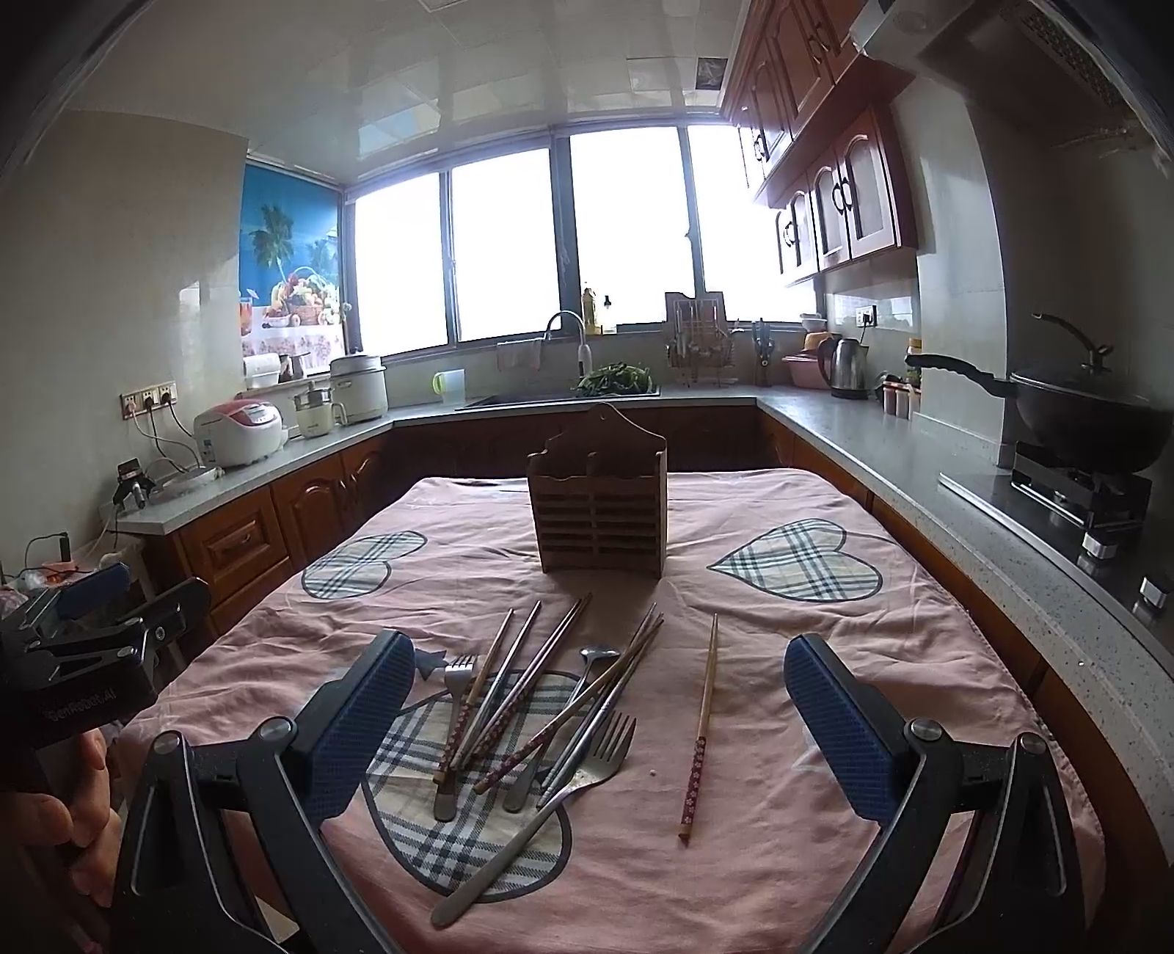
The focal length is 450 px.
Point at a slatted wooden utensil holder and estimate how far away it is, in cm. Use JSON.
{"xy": [601, 478], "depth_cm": 47.4}
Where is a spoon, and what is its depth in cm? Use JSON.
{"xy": [593, 654], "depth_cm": 36.8}
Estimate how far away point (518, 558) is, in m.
0.56
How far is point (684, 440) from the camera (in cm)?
158.4
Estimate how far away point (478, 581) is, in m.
0.51
